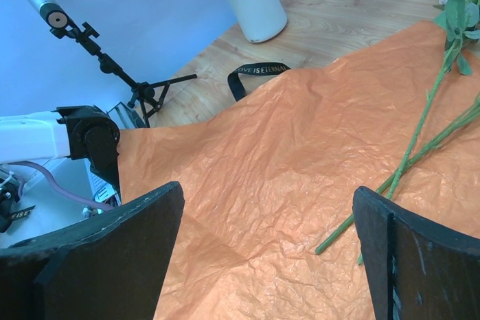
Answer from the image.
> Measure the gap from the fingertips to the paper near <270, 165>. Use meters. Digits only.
0.254
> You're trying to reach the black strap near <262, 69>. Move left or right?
left
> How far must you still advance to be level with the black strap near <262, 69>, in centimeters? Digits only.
39.1
